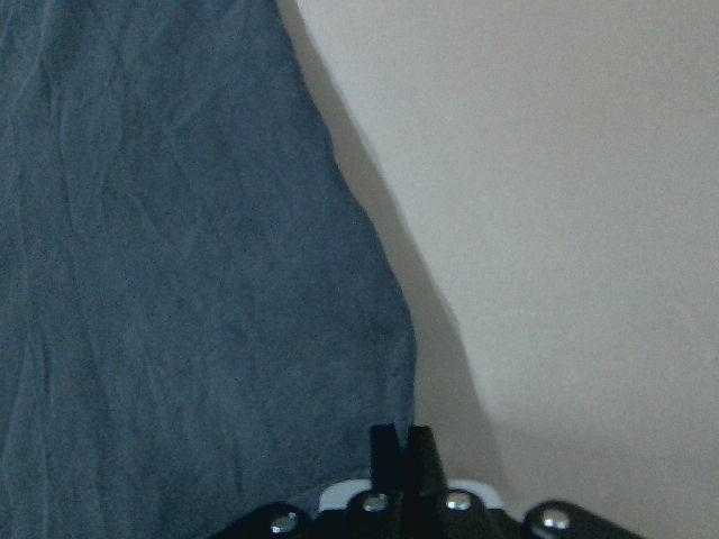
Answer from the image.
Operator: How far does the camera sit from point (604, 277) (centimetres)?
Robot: About 14.3 cm from the camera.
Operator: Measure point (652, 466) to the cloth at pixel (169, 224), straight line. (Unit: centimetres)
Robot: 18.2 cm
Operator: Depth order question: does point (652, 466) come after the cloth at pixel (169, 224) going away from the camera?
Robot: no
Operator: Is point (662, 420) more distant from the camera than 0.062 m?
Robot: yes
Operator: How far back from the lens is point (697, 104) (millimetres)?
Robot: 142 mm, roughly.
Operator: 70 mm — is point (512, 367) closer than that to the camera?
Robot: no
